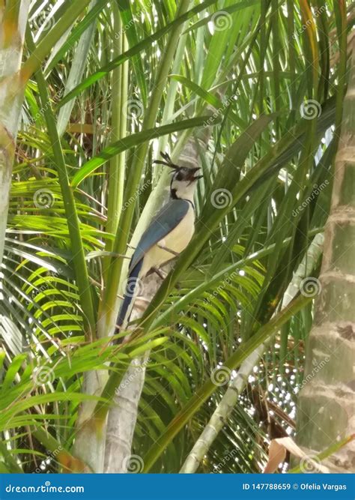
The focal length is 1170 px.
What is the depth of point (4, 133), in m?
1.80
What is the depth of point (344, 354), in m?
1.90
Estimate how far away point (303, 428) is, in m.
1.88
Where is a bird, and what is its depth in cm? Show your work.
Location: (162, 232)
Edge pixels: (117, 341), (195, 167)
Size in pixels = √((195 − 117)² + (341 − 167)²) = 191 px
True size ≈ 43.8 cm
Distance from the camera = focal length × true size ÷ size in pixels = 1170 × 43.8 ÷ 191 = 268.3 cm
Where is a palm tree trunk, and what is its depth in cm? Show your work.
Location: (137, 369)
Edge pixels: (113, 471), (191, 138)
Size in pixels = √((191 − 113)² + (471 − 138)²) = 342 px
True size ≈ 70.1 cm
Distance from the camera = focal length × true size ÷ size in pixels = 1170 × 70.1 ÷ 342 = 239.8 cm
